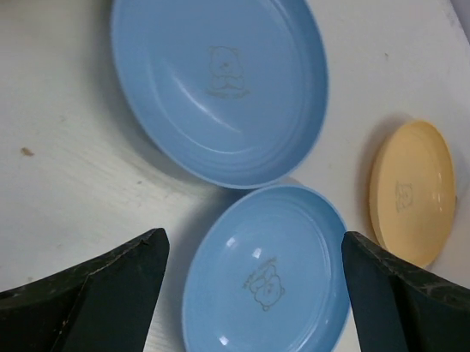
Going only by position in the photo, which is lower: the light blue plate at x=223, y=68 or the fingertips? the fingertips
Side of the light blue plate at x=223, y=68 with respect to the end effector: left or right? left
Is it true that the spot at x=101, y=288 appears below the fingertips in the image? yes
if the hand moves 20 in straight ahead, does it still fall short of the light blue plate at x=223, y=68 no
